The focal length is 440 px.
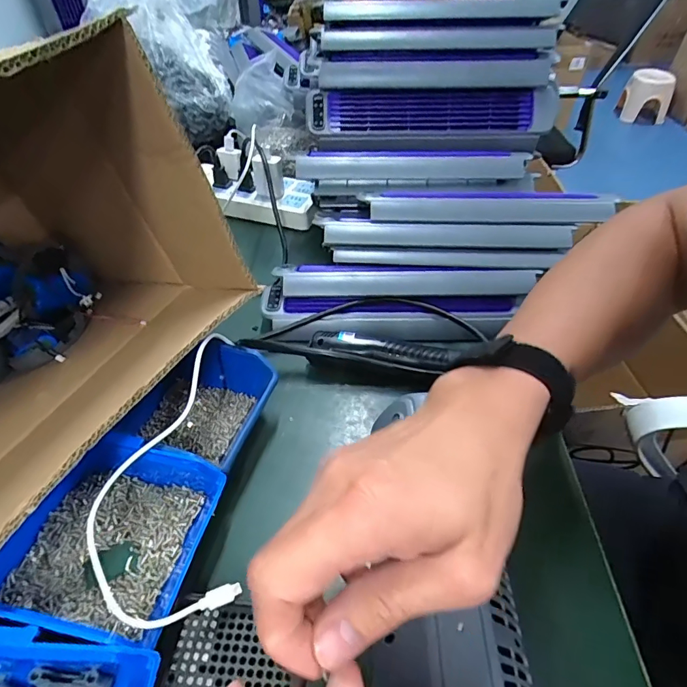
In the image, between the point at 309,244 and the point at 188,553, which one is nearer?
the point at 188,553

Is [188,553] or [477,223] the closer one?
[188,553]

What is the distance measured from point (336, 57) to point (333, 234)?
224mm

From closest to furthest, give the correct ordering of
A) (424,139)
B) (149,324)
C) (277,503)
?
(277,503)
(149,324)
(424,139)

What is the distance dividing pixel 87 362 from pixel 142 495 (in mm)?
145

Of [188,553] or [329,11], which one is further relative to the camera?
[329,11]

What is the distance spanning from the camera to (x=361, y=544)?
155 millimetres

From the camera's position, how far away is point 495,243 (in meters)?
0.492

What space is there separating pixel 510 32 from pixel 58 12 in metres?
0.815

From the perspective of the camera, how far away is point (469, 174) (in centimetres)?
54.0

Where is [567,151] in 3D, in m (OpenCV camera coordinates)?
(0.787, -0.677, 1.540)

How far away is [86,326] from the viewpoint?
44.6cm

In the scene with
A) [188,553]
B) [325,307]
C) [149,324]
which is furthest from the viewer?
[325,307]

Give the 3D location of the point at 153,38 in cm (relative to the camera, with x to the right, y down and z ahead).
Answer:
(-31.5, -50.7, 72.7)

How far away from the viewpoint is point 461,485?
0.174m

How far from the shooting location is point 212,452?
14.85 inches

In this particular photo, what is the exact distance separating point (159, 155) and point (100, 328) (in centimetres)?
19.6

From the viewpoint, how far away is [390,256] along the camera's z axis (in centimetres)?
49.5

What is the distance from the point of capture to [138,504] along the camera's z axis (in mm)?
335

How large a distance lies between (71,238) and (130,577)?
1.260ft

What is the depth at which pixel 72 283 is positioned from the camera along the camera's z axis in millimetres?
450

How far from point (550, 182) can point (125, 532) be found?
139.8cm

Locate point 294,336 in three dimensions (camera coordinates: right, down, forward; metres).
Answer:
(-0.053, -0.007, 0.477)
